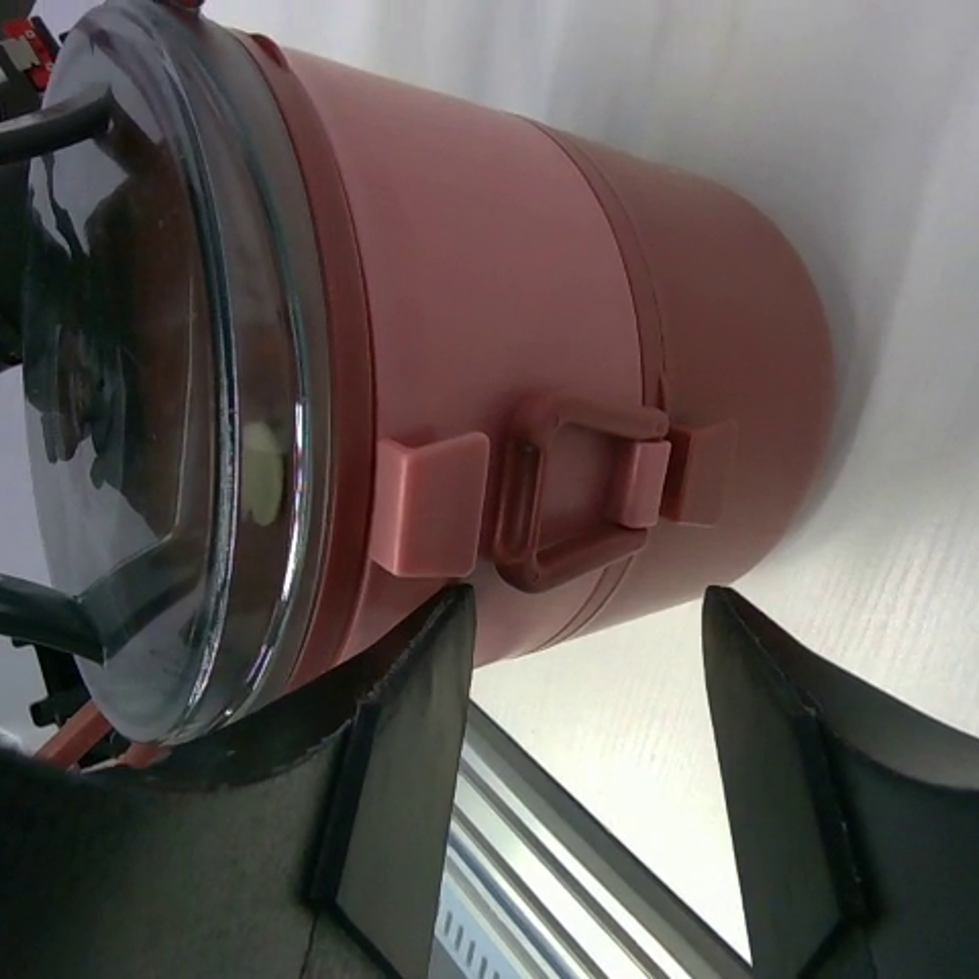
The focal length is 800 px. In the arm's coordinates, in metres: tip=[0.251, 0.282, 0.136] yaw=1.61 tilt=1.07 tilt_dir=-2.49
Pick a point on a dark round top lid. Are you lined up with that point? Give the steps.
Dark round top lid: at (172, 304)
Spot straight below the gripper: (892, 540)
Gap right in the picture ≈ -0.034 m
Gap up in the picture ≈ 0.053 m
Picture right, in the arm's axes = (cos(yaw), sin(yaw)) = (cos(1.61), sin(1.61)) = (-0.039, 0.999)
Picture up, in the arm's axes = (-sin(yaw), cos(yaw)) = (-0.999, -0.039)
Move = gap right × picture right + gap up × picture up = -0.034 × (-0.039, 0.999) + 0.053 × (-0.999, -0.039) = (-0.052, -0.036) m
Goal = tip + move = (0.251, 0.282) + (-0.052, -0.036) = (0.199, 0.246) m
Length of the move = √((-0.052)² + (-0.036)²) = 0.063 m
Lined up (within 0.02 m)? 0.063 ≥ 0.02, so no
